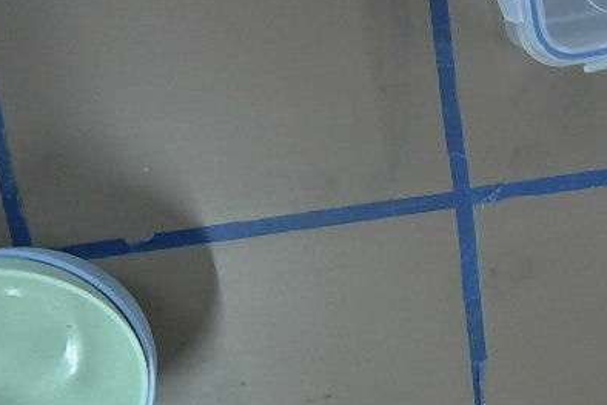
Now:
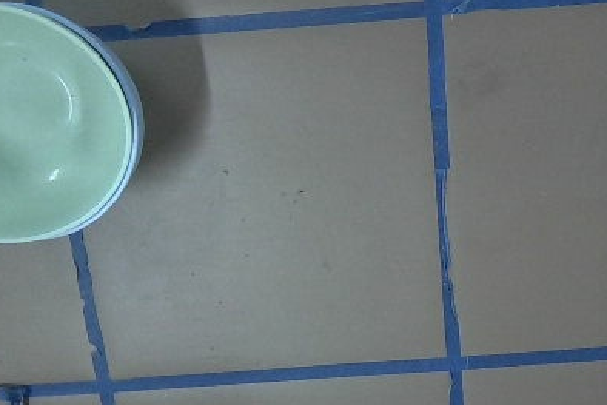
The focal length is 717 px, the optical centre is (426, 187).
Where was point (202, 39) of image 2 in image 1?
[212, 247]
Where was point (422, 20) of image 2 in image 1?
[451, 212]
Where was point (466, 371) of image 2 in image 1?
out of view
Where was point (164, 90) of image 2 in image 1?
[170, 303]
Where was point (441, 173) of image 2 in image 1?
[477, 364]
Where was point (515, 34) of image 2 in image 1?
[549, 219]
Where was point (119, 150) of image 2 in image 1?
[131, 392]
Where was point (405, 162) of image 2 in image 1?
[439, 357]
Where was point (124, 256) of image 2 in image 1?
out of view
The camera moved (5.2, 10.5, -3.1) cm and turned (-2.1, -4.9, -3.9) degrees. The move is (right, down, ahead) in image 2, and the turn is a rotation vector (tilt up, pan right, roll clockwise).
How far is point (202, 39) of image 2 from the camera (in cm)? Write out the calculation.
Same point in image 1: (212, 247)
Lens distortion: small
With the camera's turn undone = (212, 247) rotated by (2.1, 4.9, 3.9) degrees = (275, 207)
Disparity in y = 207 - 39 = 168 px
Pixels from centre = 207 - 187 = 20 px
Depth = (focal length * move down - pixels from centre * move ahead) / disparity = (717 * 10.5 - 20 * (-3.1)) / 168 = (7528.5 - (-62)) / 168 = 7590.5 / 168 = 45.2 cm
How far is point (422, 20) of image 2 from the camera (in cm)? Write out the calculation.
Same point in image 1: (451, 212)
Lens distortion: small
With the camera's turn undone = (451, 212) rotated by (2.1, 4.9, 3.9) degrees = (512, 190)
Disparity in y = 190 - 20 = 170 px
Pixels from centre = 190 - 187 = 3 px
Depth = (focal length * move down - pixels from centre * move ahead) / disparity = (717 * 10.5 - 3 * (-3.1)) / 170 = (7528.5 - (-9.3)) / 170 = 7537.8 / 170 = 44.3 cm
